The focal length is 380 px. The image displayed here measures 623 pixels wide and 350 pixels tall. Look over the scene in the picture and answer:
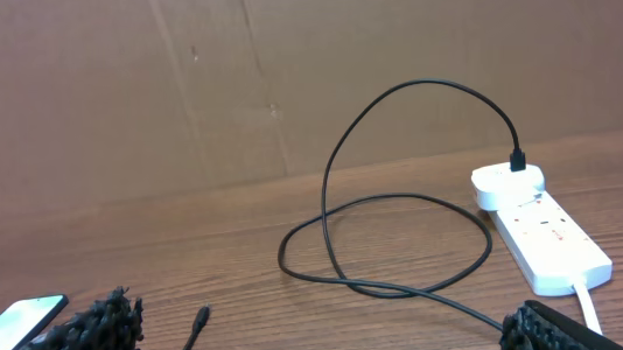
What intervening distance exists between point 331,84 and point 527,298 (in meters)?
0.406

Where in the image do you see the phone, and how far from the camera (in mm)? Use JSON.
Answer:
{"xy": [15, 320], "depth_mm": 447}

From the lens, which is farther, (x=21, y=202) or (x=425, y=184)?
(x=21, y=202)

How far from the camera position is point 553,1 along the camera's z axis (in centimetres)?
49.8

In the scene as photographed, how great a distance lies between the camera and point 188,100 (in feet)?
2.118

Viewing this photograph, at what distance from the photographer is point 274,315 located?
366mm

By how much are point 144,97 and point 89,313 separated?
64.1 cm

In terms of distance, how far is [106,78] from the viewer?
0.654 m

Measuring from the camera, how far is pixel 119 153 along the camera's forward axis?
0.708 meters

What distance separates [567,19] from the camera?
19.81 inches

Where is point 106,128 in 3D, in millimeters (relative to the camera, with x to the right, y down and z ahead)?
(-362, -82, 692)

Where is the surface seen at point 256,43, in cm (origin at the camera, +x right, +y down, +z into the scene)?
(-8.4, -20.2, 59.0)

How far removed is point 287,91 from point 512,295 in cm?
43.4

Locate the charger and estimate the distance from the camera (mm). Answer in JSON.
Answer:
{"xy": [506, 186], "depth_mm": 376}

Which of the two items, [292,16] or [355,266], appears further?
[292,16]

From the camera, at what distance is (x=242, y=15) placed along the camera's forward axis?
22.71 inches

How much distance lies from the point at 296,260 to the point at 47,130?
569 millimetres

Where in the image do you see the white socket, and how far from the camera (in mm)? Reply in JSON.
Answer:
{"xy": [543, 233], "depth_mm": 338}

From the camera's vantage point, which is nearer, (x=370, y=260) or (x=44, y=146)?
(x=370, y=260)

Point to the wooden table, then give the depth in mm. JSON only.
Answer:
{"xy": [196, 239], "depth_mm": 540}

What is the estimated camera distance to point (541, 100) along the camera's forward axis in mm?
550

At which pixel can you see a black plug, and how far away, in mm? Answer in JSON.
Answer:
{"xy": [518, 161], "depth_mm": 381}
